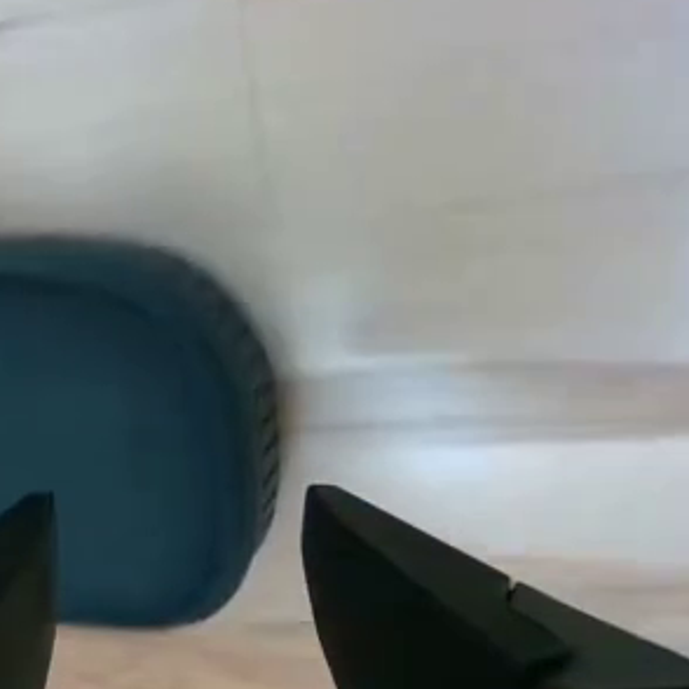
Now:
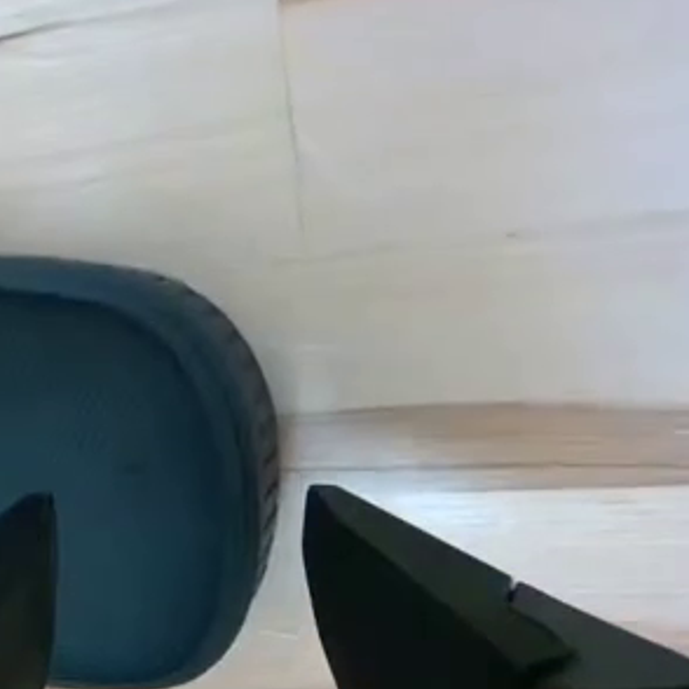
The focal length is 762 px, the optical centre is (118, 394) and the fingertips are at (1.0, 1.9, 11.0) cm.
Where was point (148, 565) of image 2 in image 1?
[151, 522]
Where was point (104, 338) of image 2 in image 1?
[100, 312]
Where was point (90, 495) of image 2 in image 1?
[96, 459]
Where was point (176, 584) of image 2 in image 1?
[178, 538]
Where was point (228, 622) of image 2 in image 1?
[231, 573]
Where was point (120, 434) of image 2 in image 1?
[122, 402]
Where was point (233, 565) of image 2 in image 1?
[231, 526]
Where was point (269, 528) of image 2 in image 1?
[270, 484]
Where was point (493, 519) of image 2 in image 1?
[493, 468]
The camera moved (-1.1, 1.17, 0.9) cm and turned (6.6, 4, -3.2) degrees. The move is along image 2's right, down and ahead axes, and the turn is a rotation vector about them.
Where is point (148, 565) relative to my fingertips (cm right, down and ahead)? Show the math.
In image 1: (151, 522)
Lens distortion: small
Without the rotation = (151, 522) rotated by (-6.6, -4, 3.2) degrees = (88, 615)
Parallax in x = 88 − 148 = -60 px
Pixels from centre = 88 − 118 = -30 px
Depth = (focal length × move right − pixels from centre × move ahead) / parallax = (762 × (-1.1) − (-30) × 0.9) / (-60) = (-838.2 − (-27)) / (-60) = -811.2 / (-60) = 13.5 cm
Right of the camera = (x − centre x) × depth / focal length = (148 − 118) × 13.5 / 762 = 0.5 cm
Down from the camera = (y − centre y) × depth / focal length = (565 − 394) × 13.5 / 762 = 3.0 cm
Offset = (right, down, depth) − fingertips = (0.5, 3.0, 13.5) − (1.0, 1.9, 11.0) = (-0.5, 1.1, 2.5) cm
Is that point where the fingertips would close? no
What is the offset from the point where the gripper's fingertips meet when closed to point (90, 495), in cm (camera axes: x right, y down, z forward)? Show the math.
In image 1: (96, 459)
Lens distortion: small
Without the rotation = (96, 459) rotated by (-6.6, -4, 3.2) degrees = (36, 546)
Parallax in x = 36 − 90 = -54 px
Pixels from centre = 36 − 118 = -82 px
Depth = (focal length × move right − pixels from centre × move ahead) / parallax = (762 × (-1.1) − (-82) × 0.9) / (-54) = (-838.2 − (-73.8)) / (-54) = -764.4 / (-54) = 14.2 cm
Right of the camera = (x − centre x) × depth / focal length = (90 − 118) × 14.2 / 762 = -0.5 cm
Down from the camera = (y − centre y) × depth / focal length = (495 − 394) × 14.2 / 762 = 1.9 cm
Offset = (right, down, depth) − fingertips = (-0.5, 1.9, 14.2) − (1.0, 1.9, 11.0) = (-1.5, 0.0, 3.2) cm
Is that point where the fingertips would close? no
